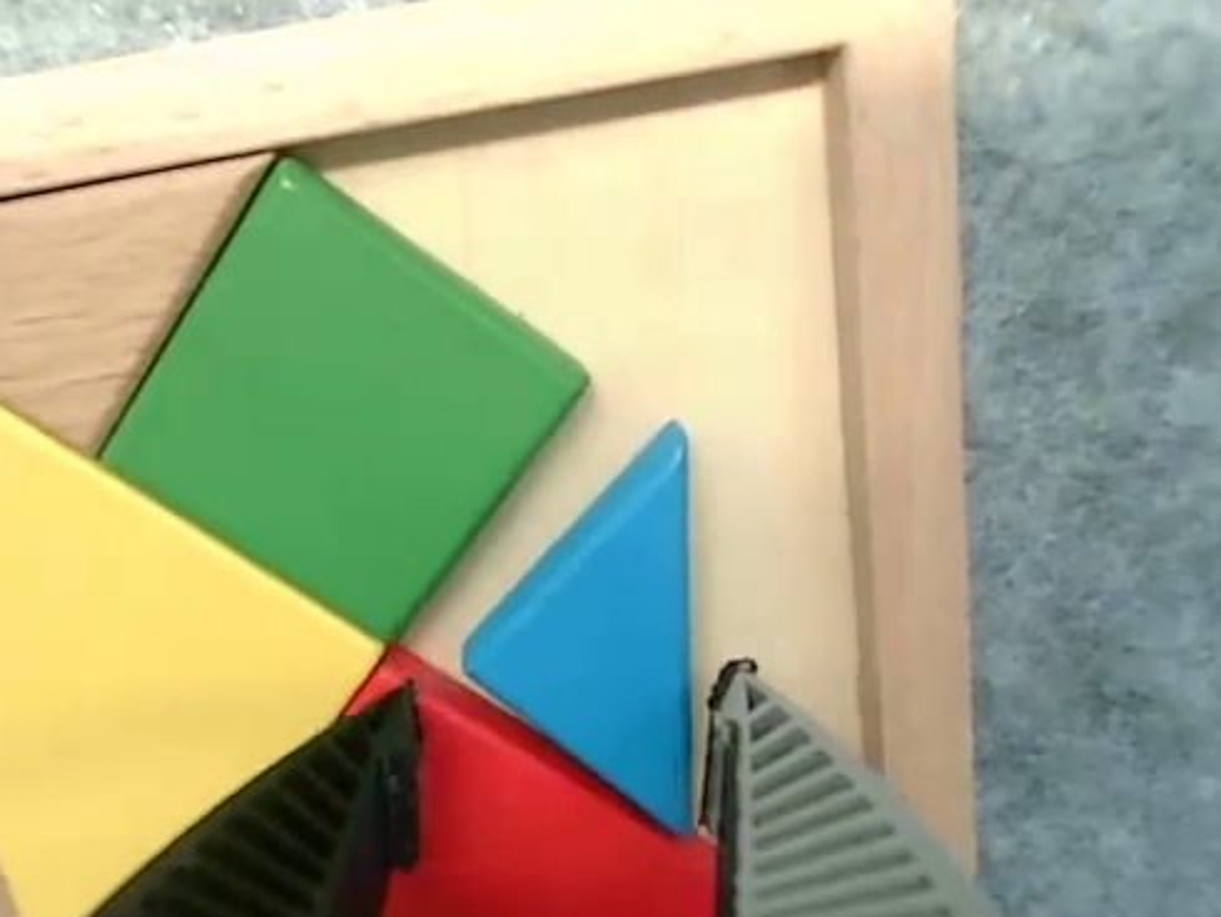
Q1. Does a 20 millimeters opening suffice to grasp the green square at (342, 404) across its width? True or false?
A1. False.

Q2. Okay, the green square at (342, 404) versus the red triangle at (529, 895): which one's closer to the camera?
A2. green square

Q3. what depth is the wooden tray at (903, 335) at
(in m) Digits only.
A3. 0.110

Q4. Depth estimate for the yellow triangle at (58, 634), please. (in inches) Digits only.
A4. 4.7

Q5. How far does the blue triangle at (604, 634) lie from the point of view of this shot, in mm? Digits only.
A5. 115

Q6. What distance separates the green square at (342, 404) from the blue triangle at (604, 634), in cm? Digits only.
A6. 3.5

